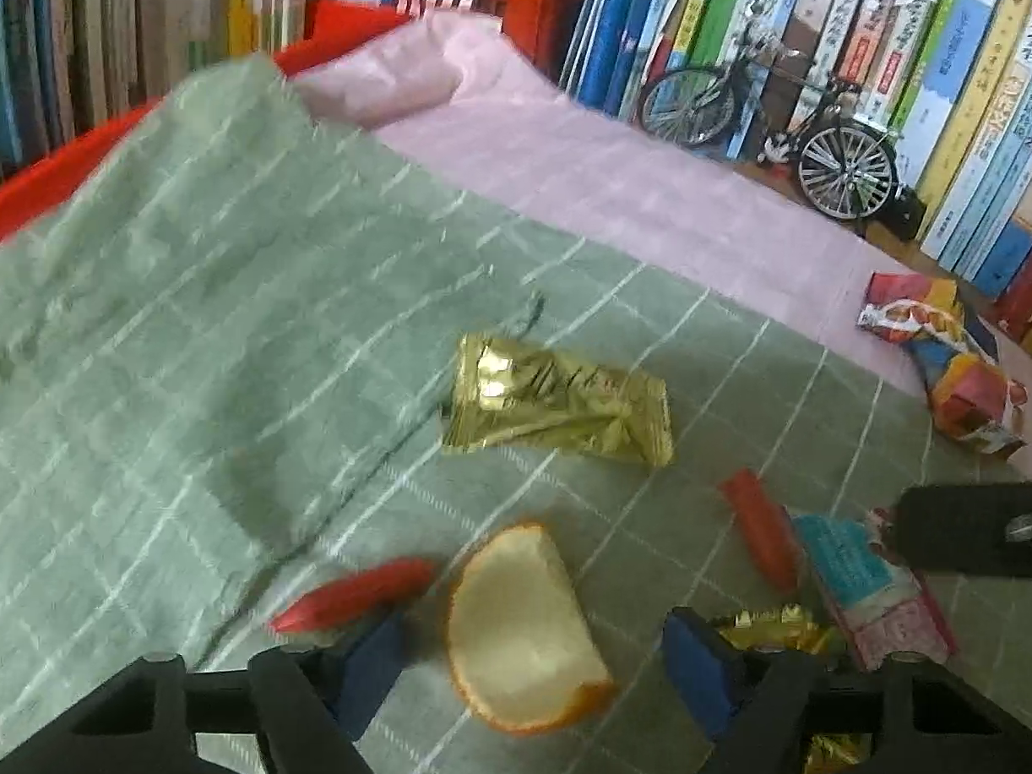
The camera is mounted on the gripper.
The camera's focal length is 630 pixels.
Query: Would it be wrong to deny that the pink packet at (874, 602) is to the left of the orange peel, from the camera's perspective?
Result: No.
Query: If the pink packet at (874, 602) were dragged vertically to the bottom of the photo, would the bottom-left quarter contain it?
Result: No.
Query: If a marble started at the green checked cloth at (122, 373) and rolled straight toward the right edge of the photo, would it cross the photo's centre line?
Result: Yes.
